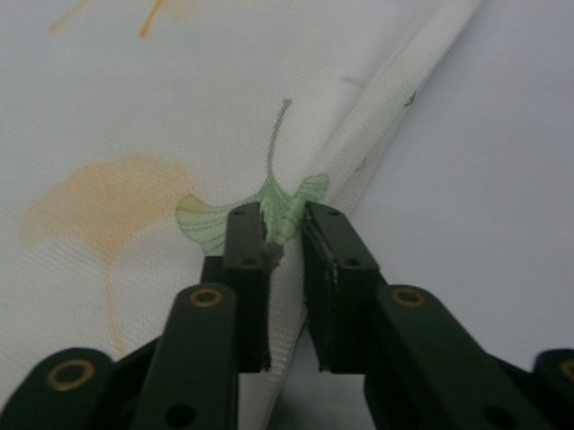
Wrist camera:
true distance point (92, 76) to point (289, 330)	0.139 m
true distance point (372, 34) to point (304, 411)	0.152 m
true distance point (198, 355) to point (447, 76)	0.158 m
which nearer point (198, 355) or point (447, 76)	point (198, 355)
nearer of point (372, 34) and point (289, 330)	point (289, 330)
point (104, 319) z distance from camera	0.113 m
